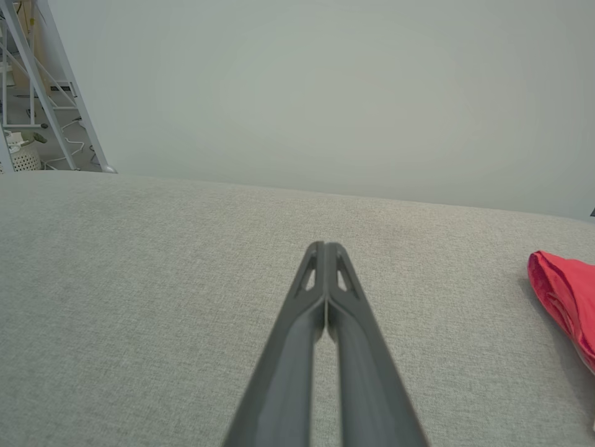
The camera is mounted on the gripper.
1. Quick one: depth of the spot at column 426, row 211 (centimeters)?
41.8
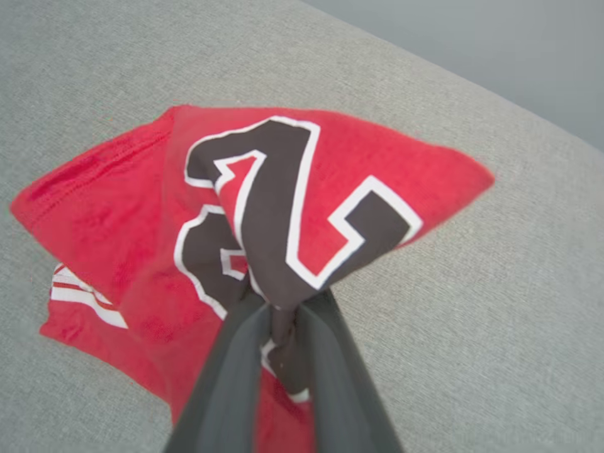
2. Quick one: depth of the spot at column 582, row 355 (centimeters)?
24.9
